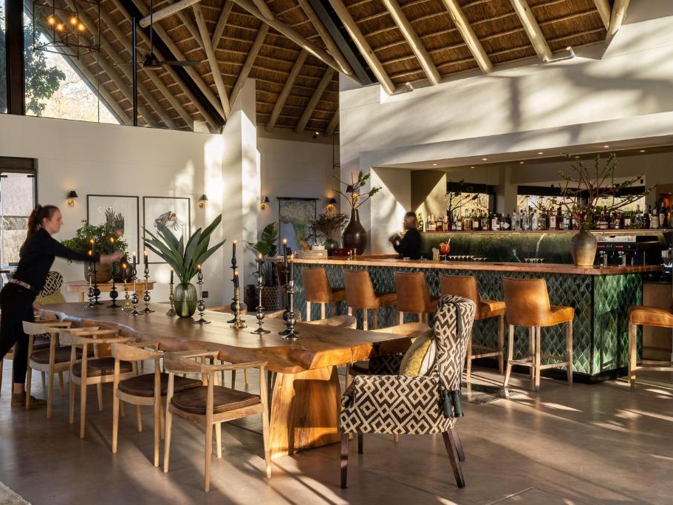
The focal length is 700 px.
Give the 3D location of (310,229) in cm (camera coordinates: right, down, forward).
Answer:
(-60, -53, 1627)

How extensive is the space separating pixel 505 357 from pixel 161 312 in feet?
11.9

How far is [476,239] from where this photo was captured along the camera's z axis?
10.9 metres

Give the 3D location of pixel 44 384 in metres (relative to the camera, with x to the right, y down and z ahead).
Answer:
(-2.75, 1.25, 6.64)

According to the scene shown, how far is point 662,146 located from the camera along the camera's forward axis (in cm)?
818

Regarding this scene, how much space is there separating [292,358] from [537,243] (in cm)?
657

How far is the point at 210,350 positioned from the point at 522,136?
5758 millimetres

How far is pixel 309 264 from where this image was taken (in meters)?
9.57

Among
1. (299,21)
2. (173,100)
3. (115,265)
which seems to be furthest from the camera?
(173,100)

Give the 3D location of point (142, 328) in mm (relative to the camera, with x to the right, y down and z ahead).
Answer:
(-1483, 583, 5398)

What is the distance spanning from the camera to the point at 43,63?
1205cm

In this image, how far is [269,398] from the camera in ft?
16.5

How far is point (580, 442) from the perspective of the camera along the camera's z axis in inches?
190

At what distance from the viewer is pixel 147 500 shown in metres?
3.85

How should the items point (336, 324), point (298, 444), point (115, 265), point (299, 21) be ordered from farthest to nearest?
point (299, 21) → point (115, 265) → point (336, 324) → point (298, 444)

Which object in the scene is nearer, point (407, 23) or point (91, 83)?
point (407, 23)

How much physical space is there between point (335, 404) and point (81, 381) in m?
1.87

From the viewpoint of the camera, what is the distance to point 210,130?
14398mm

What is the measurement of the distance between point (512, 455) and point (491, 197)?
9496 mm

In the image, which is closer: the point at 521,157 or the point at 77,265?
the point at 521,157

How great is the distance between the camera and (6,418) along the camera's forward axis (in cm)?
558

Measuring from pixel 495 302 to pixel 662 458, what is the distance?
8.74ft
